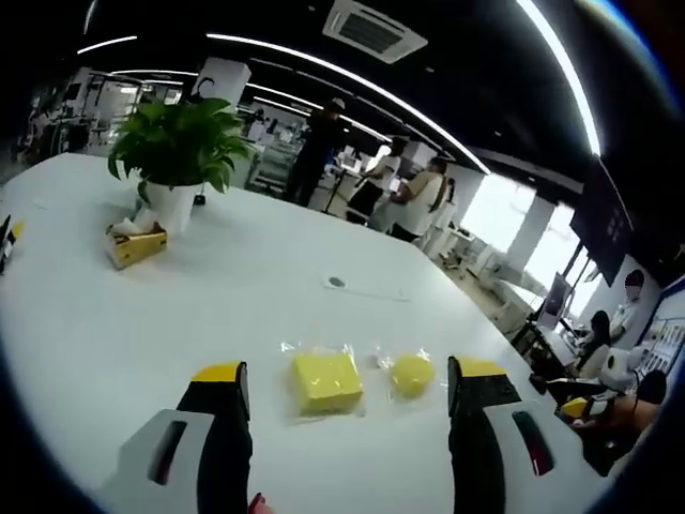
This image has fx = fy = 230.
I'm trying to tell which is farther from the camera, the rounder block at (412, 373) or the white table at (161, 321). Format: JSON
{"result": "rounder block"}
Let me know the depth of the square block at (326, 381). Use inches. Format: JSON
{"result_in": 10.2}
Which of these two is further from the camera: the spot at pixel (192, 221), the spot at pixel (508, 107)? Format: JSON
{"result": "spot at pixel (508, 107)"}
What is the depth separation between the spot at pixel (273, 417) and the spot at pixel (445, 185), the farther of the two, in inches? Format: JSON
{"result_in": 71.5}
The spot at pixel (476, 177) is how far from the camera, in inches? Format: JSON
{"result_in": 209.8}
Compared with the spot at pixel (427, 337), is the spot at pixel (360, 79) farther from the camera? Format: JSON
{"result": true}
